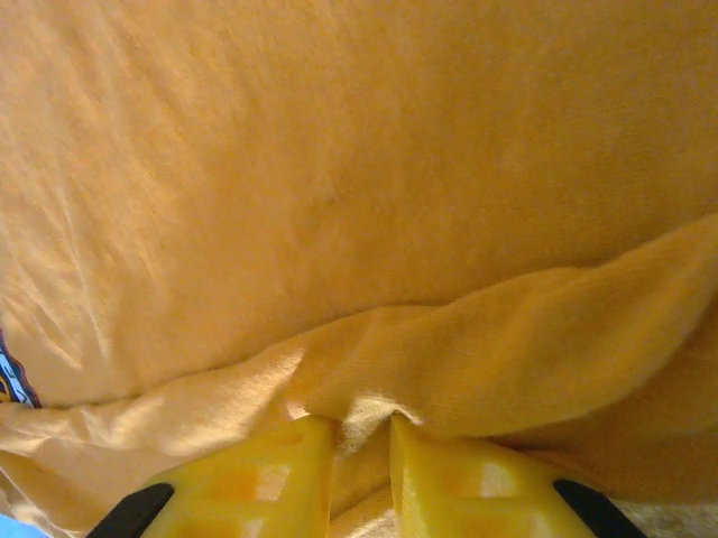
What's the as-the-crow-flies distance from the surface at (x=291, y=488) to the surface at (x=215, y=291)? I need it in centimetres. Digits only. 5.4
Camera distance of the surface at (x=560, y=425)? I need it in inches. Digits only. 2.8
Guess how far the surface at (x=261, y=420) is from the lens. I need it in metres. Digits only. 0.108
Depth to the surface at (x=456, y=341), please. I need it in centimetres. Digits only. 7.3
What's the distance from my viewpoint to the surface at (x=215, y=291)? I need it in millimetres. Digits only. 106
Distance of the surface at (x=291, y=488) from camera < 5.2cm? nope
